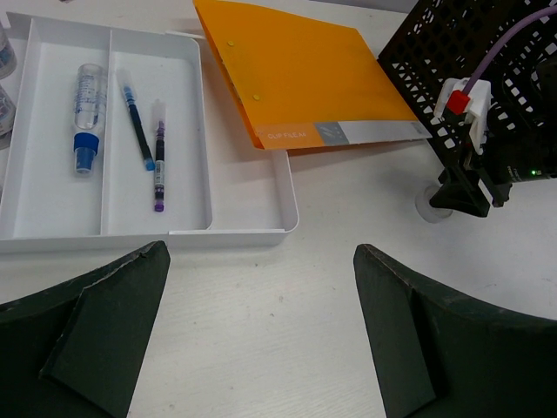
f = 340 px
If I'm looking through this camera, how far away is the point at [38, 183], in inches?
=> 13.3
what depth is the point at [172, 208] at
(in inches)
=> 14.5
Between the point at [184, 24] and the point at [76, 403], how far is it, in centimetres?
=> 52.0
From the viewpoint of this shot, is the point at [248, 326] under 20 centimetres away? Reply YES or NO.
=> NO
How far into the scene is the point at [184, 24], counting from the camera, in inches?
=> 19.2
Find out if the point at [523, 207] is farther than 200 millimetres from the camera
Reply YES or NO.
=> YES
